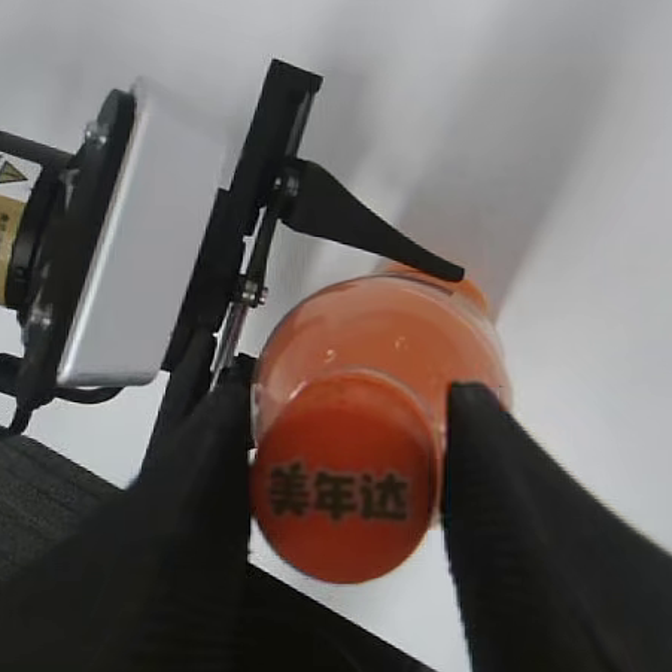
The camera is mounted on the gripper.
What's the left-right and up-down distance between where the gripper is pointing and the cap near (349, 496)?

left by 1 millimetre, then down by 1 millimetre

